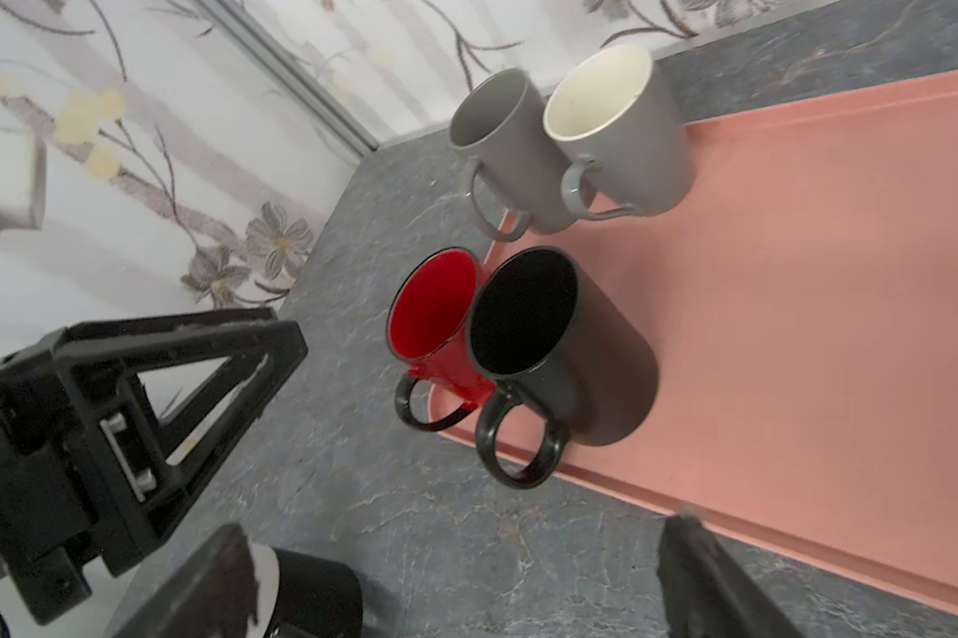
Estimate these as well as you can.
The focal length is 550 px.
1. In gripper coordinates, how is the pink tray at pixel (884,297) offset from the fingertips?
right 22.7 cm / down 6.7 cm / forward 18.0 cm
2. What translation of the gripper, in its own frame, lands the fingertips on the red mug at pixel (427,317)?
left 1.5 cm / down 16.3 cm / forward 30.7 cm
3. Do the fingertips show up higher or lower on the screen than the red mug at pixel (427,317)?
lower
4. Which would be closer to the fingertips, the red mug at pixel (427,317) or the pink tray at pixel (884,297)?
pink tray
